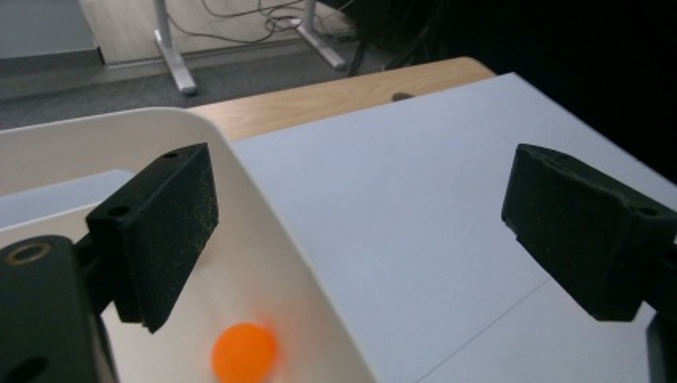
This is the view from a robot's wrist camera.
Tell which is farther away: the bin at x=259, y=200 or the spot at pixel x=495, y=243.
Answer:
The spot at pixel x=495, y=243
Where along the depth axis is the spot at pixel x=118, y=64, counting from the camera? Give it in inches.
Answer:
About 61.2 inches
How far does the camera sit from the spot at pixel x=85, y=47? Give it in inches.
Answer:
About 57.6 inches
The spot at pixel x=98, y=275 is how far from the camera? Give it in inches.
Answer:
About 2.5 inches
